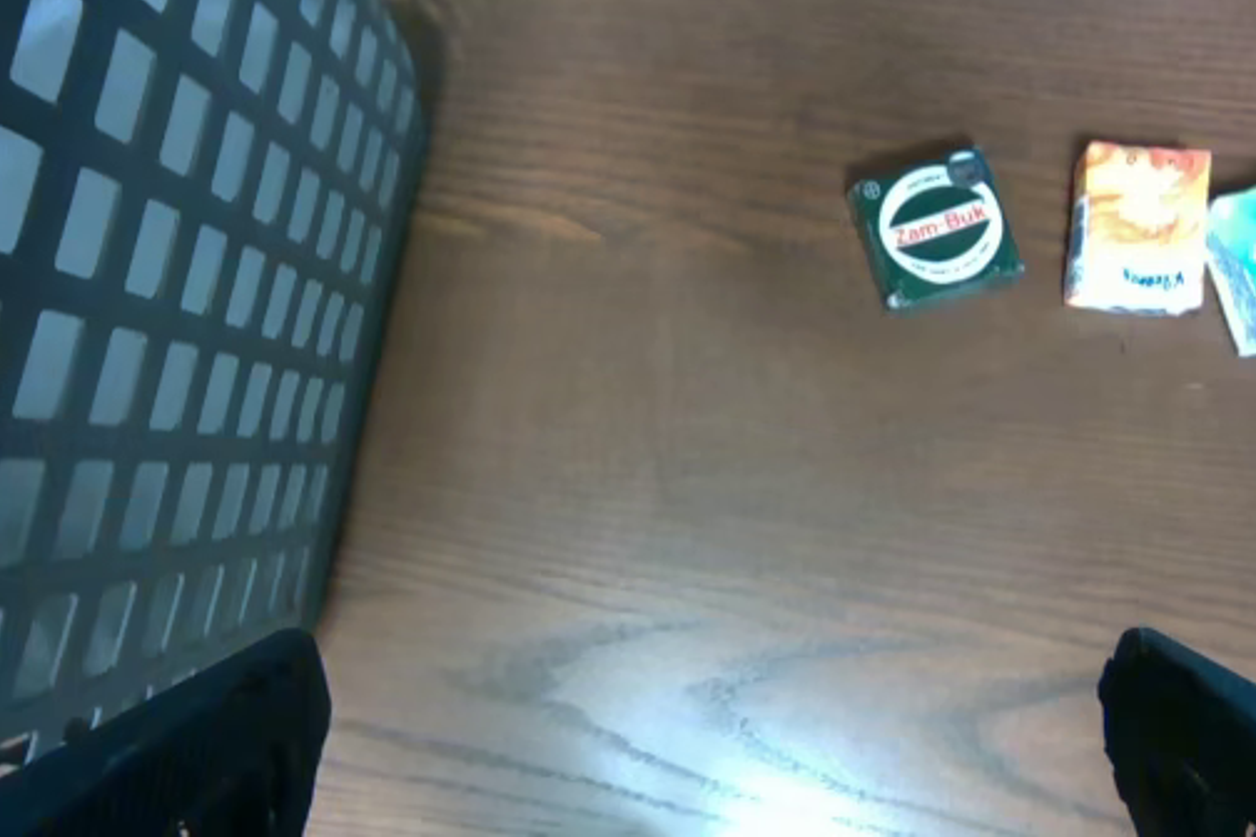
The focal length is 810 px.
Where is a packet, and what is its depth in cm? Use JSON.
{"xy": [1135, 267], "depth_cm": 36.2}
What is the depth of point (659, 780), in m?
0.37
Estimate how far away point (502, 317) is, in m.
0.41
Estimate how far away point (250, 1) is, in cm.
24.1
